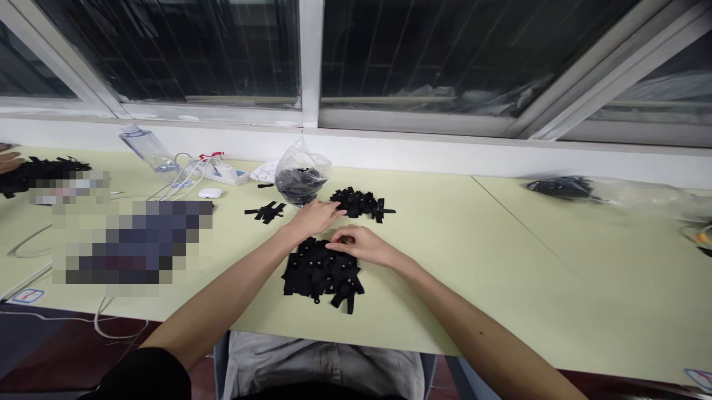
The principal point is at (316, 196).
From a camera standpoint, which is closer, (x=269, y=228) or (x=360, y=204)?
(x=269, y=228)

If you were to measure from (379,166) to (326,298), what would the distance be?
55.2 centimetres

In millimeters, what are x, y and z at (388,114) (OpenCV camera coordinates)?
(235, -352, 564)

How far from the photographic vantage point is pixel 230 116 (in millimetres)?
580

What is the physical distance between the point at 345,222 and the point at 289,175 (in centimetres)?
20.1

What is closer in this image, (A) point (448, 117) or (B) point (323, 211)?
(B) point (323, 211)

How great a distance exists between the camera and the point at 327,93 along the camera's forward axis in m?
1.05

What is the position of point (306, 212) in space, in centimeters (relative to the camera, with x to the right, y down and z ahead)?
(-2.0, 4.4, 35.9)

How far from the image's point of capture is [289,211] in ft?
1.50

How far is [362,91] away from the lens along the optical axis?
83.7cm

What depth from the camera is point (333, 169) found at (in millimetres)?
638

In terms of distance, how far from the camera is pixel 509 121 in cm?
54.3

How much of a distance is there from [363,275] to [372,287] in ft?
0.09

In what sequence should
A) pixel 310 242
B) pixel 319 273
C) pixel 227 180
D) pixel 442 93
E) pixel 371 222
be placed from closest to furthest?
pixel 319 273, pixel 310 242, pixel 371 222, pixel 227 180, pixel 442 93

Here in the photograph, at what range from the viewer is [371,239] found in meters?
0.32

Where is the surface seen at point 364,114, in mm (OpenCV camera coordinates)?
(156, -356, 568)

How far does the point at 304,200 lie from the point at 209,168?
0.33 meters

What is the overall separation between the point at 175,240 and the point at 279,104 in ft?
1.90

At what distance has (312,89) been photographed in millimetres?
486

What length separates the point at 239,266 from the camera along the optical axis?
0.27 meters

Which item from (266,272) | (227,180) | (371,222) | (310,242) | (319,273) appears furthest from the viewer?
(227,180)

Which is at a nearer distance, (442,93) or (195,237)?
(195,237)

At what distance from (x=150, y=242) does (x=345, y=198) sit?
0.47 metres
